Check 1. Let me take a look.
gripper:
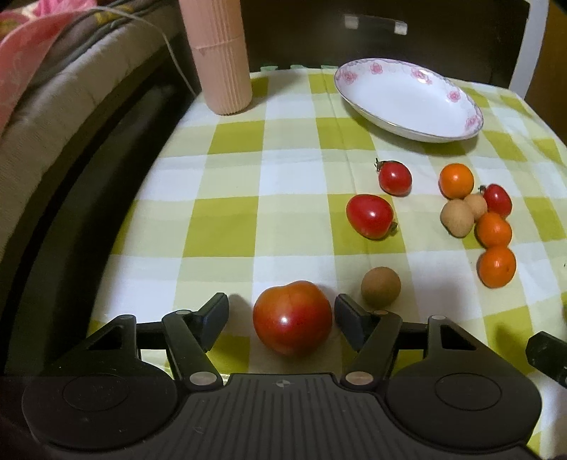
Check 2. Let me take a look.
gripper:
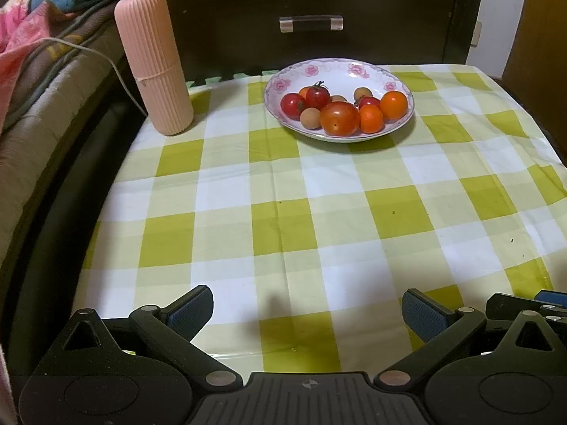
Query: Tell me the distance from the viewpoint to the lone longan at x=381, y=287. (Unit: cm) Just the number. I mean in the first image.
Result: 15.3
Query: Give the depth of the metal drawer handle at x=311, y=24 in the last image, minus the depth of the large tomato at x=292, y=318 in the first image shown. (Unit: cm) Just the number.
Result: 22.6
